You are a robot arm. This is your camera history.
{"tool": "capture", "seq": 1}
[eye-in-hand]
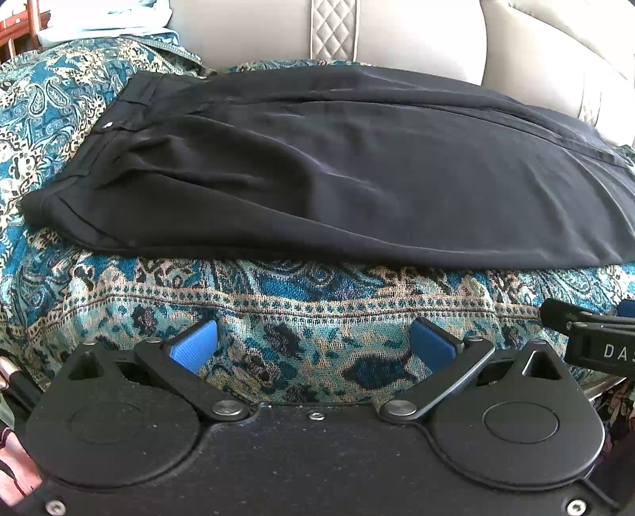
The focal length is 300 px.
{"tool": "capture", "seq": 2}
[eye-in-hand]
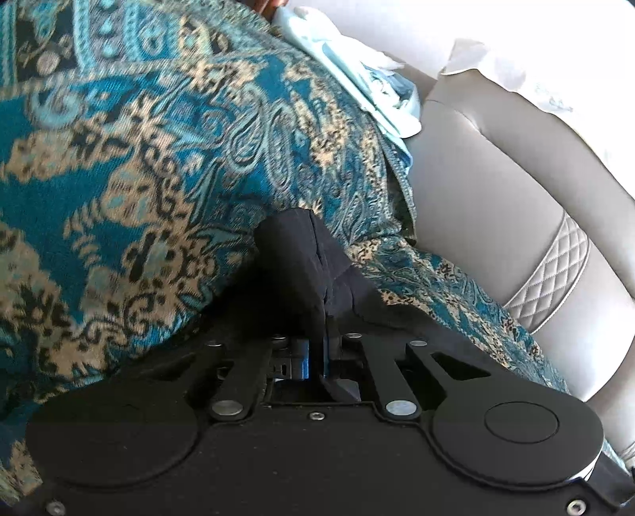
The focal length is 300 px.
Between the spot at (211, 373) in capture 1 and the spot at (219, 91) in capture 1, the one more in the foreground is the spot at (211, 373) in capture 1.
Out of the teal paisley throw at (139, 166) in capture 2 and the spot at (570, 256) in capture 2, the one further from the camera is the spot at (570, 256) in capture 2.
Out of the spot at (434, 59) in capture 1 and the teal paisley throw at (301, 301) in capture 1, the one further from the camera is the spot at (434, 59) in capture 1.
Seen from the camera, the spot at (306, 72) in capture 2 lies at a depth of 10.9 inches.
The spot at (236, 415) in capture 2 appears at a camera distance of 2.2 inches.
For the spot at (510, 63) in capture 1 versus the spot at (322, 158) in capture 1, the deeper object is the spot at (510, 63) in capture 1.
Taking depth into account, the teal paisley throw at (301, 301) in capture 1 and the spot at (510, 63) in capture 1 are 26.5 inches apart.
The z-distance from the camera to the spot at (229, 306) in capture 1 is 5.8 inches.
